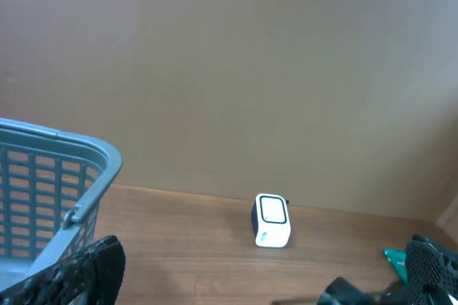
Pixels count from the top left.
Q: Should the end effector go left or right so it's aligned with the grey plastic basket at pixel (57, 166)?
A: left
Q: Compute the distance along the gripper's forward axis from the finger tips to the grey plastic basket.
A: 11.4 inches
